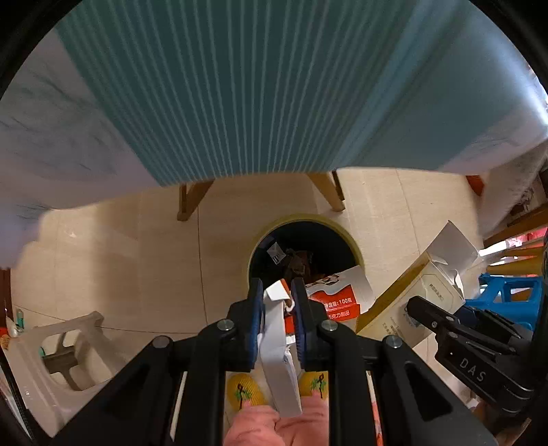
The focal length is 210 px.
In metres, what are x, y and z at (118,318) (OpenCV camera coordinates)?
(-0.543, 0.305, 0.549)

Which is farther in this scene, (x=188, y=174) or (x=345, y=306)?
(x=345, y=306)

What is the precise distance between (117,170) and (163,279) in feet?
1.91

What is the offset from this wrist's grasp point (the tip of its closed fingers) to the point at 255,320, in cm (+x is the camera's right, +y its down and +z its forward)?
(-0.7, 0.1, -5.0)

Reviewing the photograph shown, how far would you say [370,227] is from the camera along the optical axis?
672mm

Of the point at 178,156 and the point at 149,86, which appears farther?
the point at 178,156

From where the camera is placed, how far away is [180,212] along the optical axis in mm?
601

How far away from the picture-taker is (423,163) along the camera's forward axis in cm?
15.4

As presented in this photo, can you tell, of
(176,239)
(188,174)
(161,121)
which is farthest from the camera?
(176,239)

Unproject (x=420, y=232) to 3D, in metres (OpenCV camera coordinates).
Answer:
(0.578, 0.001, 0.682)

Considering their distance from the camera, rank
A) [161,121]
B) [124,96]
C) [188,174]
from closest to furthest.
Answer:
[124,96] < [161,121] < [188,174]

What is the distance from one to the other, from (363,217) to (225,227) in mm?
461

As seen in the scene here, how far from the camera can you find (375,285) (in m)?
0.63

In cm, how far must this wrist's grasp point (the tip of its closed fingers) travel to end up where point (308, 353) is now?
6.9

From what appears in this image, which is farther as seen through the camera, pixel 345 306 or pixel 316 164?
pixel 345 306

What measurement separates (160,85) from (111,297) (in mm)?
792

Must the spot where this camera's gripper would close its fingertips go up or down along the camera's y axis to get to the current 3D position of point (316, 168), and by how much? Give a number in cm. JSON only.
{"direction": "up", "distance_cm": 8.3}

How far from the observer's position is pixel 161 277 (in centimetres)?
59.8

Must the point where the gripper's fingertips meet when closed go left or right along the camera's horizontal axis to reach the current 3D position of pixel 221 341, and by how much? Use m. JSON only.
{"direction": "left", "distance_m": 0.018}

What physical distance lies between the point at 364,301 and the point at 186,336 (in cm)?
58.4

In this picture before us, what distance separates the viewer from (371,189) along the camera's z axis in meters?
0.71

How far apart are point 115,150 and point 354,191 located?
2.383 ft

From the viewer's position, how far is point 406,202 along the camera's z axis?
708 millimetres

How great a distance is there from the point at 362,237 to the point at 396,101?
631mm

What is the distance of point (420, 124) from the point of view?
0.10m

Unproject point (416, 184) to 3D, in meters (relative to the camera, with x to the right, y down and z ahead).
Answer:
(0.616, -0.206, 0.734)

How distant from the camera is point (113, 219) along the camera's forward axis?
2.071 feet
